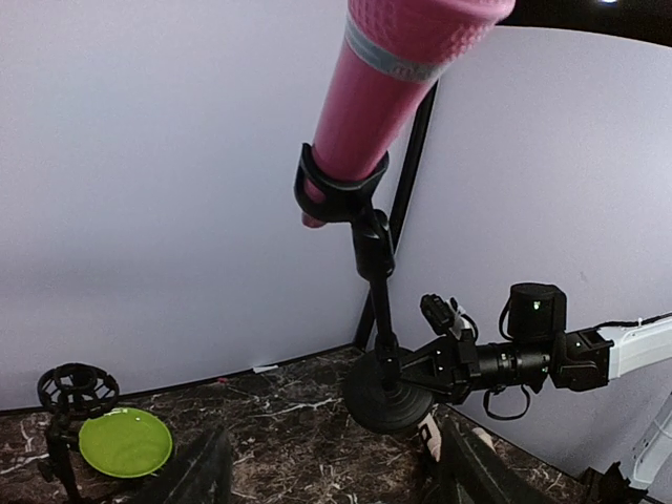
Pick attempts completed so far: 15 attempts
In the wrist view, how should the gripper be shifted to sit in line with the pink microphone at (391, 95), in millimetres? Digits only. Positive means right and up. [17, 90]
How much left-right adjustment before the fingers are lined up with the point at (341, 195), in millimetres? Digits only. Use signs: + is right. 4
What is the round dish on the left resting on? The dark veined tabletop.
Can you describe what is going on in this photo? A large pink object tapers down into a black holder on a stand with a round base, above a dark surface with pale veins. A robot arm with a black gripper reaches in from the right beside the stand, and a shallow round dish sits on the left. Pale grey panels enclose the area behind.
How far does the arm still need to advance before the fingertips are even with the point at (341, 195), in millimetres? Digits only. 104
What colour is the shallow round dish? The dish is bright yellow-green.
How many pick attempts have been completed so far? 15 attempts have been completed so far.
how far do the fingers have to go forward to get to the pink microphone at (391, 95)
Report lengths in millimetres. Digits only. 51
